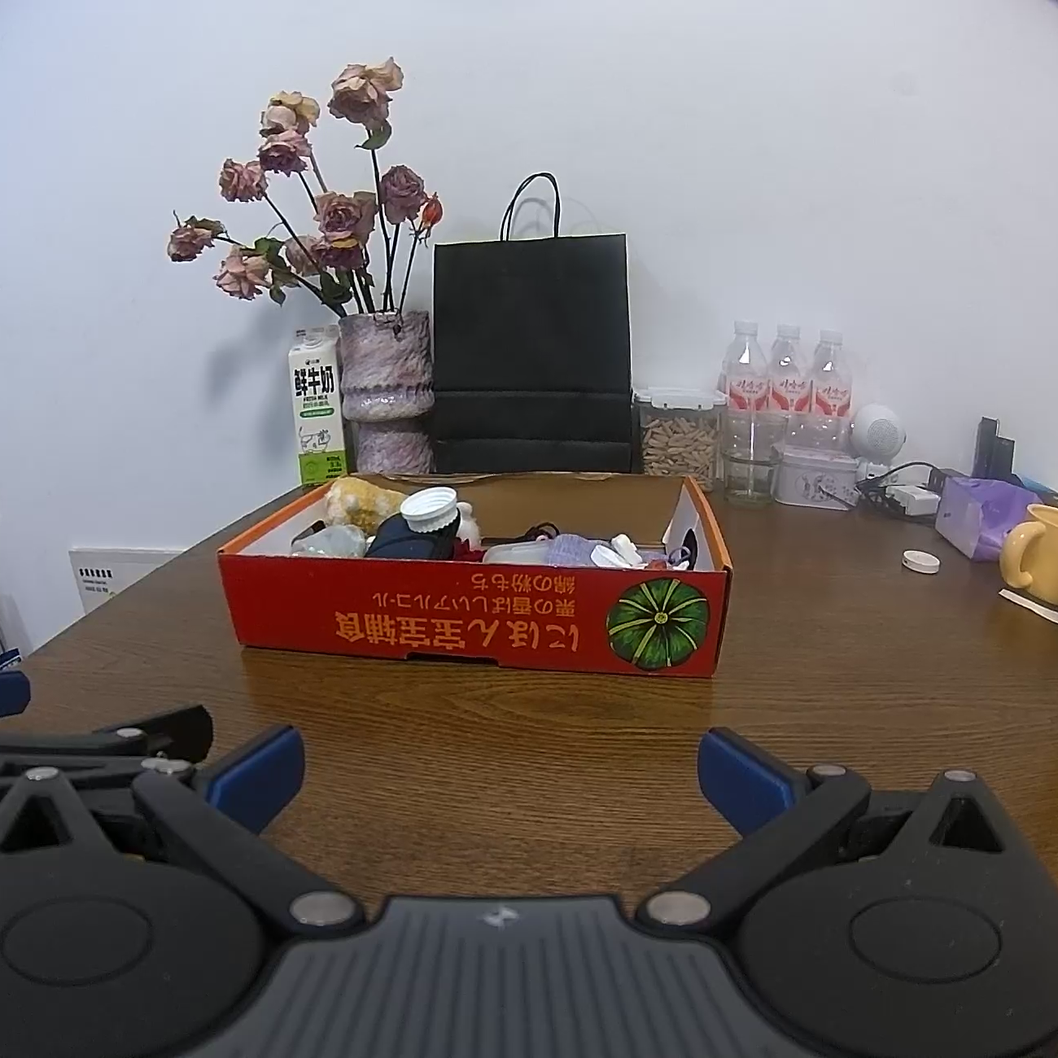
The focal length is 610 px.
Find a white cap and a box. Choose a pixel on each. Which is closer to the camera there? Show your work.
White cap: pixel (431, 509), depth ≈ 42.3 cm
Box: pixel (631, 622), depth ≈ 34.3 cm
Depths: 34.3 < 42.3
Answer: box
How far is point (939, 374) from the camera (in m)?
0.689
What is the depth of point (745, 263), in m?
0.706
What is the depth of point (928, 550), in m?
0.542
